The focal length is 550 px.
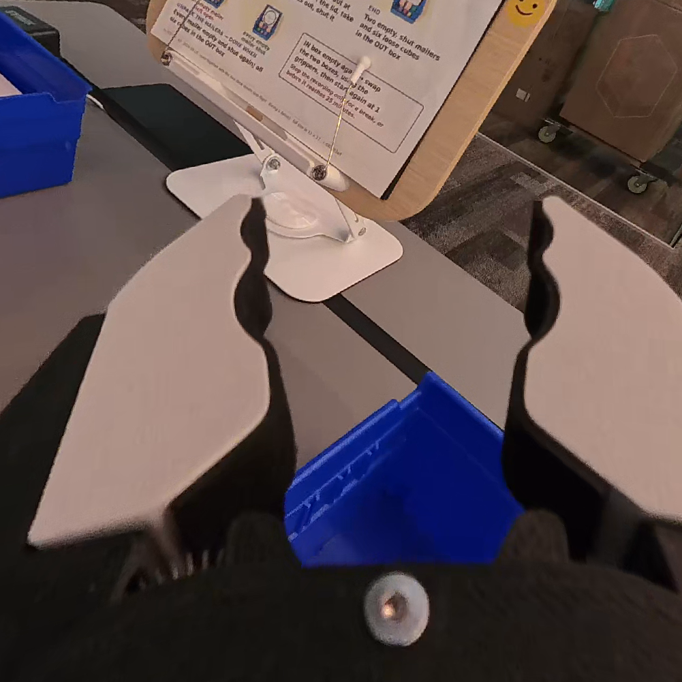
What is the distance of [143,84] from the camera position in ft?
2.29

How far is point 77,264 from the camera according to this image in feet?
1.54

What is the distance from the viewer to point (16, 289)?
440 mm

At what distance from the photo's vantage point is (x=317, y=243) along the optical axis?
0.56 metres

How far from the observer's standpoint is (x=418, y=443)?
14.35 inches

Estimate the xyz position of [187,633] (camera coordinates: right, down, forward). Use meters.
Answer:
(-0.013, 0.024, 0.057)

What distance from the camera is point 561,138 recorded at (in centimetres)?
316.8

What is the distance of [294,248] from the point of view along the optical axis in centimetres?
54.7

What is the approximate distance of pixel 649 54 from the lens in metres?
2.34

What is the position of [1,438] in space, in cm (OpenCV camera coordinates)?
(-4.2, 1.0, 8.0)

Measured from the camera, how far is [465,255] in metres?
1.94
